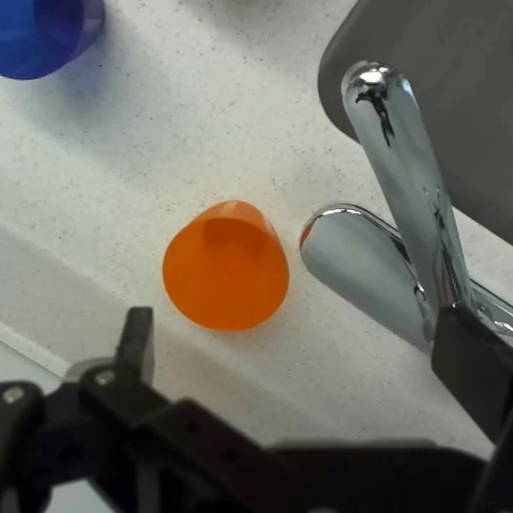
In a re-render with exponential distance fog, which would show stronger contrast, the orange cup or the spout?
Answer:
The spout
If a robot cleared objects in order of distance from the camera, nearest first, would the orange cup be cleared before the spout?
Answer:
No
Which has less clearance from the photo's top edge, the spout or the orange cup?
Answer:
The spout
Turned a quarter turn counterclockwise, would the spout sit above the orange cup in the picture?
Answer:
Yes
Suppose I flip the picture like a mirror. Where does the orange cup land relative to the spout: right or left?
Answer:
Right
